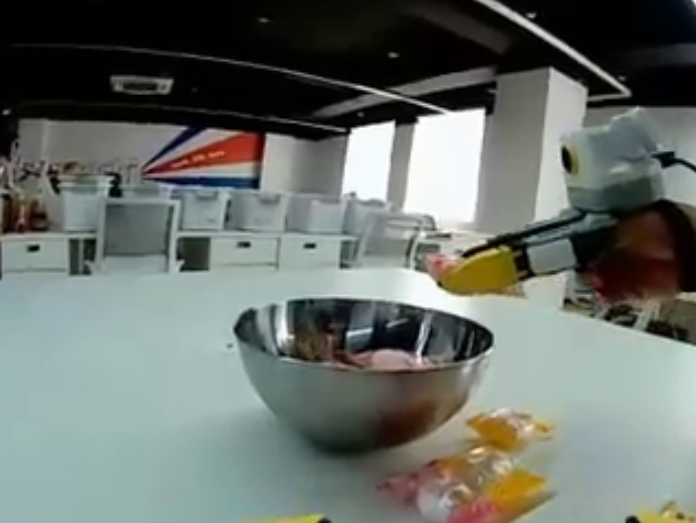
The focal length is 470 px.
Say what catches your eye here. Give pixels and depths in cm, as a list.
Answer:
- bowl (363, 372): 25.7 cm

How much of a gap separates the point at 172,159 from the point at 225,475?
7941 mm

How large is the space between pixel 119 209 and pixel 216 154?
5.75 m

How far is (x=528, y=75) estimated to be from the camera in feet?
14.03

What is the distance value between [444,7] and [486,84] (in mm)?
1712

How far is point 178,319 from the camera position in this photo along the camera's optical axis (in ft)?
2.21

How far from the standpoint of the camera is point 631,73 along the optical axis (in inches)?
152.00

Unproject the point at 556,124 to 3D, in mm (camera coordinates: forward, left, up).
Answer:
(4128, -1990, 1412)

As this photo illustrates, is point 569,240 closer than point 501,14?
Yes

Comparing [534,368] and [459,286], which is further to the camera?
[534,368]

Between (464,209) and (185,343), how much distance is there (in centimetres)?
497.1

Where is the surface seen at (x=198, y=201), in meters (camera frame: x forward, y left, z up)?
(2.344, 0.798, 0.318)

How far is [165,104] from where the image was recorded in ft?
21.55

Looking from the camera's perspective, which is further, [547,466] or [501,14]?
[501,14]

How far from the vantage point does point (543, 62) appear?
13.728 ft

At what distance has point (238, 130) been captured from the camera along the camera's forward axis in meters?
7.07

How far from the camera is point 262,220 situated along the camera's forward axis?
8.504 ft

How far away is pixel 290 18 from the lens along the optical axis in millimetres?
4042
